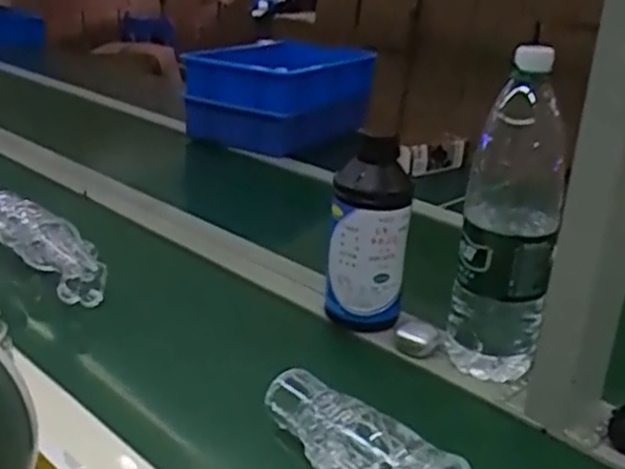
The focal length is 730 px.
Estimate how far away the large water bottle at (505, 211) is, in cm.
70.7
